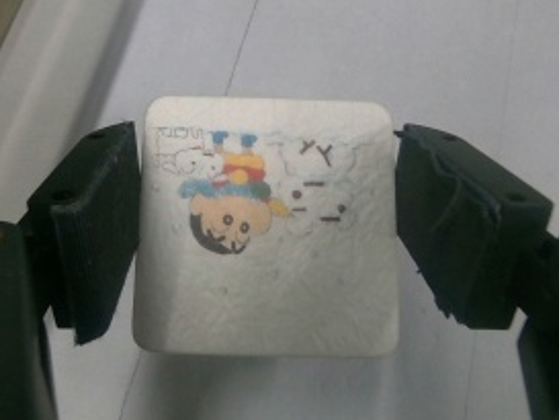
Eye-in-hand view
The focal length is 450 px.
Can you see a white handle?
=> Nope
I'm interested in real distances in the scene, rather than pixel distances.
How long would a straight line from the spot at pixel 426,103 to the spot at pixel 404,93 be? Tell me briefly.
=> The distance is about 0.8cm.
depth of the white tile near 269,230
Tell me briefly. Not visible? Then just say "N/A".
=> I'd say 8.9cm.
